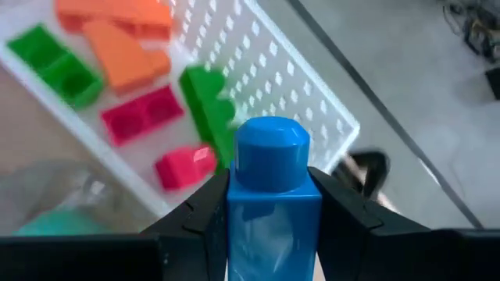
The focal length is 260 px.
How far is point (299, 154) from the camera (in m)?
0.083
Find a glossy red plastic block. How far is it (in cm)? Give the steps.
Position in the image: (134, 118)
Edge pixels: (108, 130), (175, 99)
Apparent size = sqrt((175 - 108)^2 + (130 - 99)^2) = 74 px
Actual size ≈ 6.1 cm
Depth = focal length * actual size / apparent size = 260 * 6.1 / 74 = 21.4 cm
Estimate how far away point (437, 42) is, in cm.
198.1
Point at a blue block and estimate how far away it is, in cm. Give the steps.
Position in the image: (273, 193)
Edge pixels: (227, 199), (320, 199)
Apparent size = 320 - 227 = 93 px
Actual size ≈ 3.0 cm
Depth = focal length * actual size / apparent size = 260 * 3.0 / 93 = 8.4 cm
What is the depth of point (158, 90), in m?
0.224
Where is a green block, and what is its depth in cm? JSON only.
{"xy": [76, 84], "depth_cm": 21.2}
